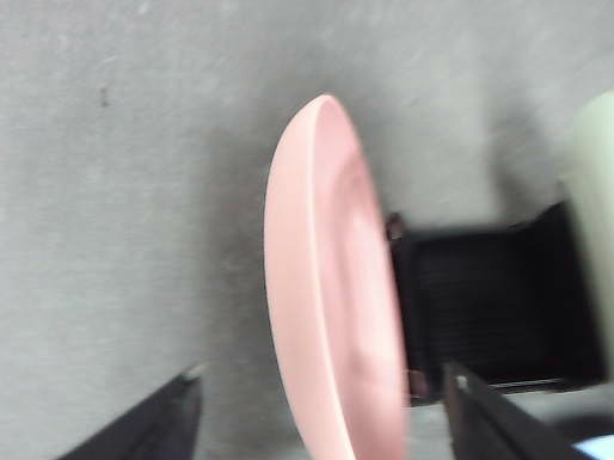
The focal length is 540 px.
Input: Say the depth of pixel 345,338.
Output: About 0.307 metres.
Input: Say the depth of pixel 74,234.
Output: About 0.379 metres.
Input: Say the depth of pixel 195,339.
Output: About 0.361 metres.
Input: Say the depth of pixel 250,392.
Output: About 0.353 metres.
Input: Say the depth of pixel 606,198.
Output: About 0.224 metres.
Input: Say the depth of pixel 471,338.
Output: About 0.365 metres.
